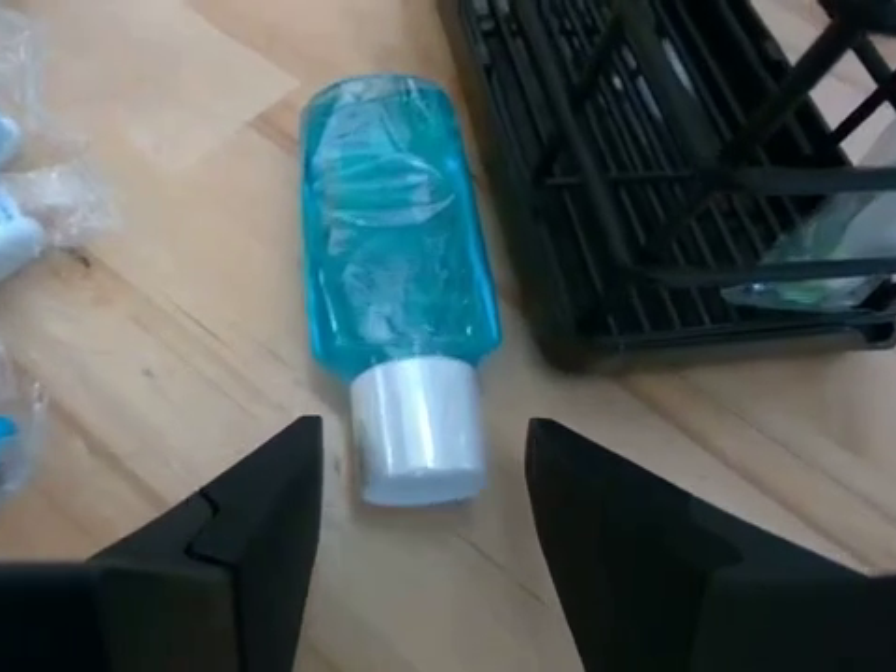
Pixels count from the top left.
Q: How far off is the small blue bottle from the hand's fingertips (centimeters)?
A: About 3 cm.
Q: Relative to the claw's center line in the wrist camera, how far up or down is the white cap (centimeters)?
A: Up: 1 cm.
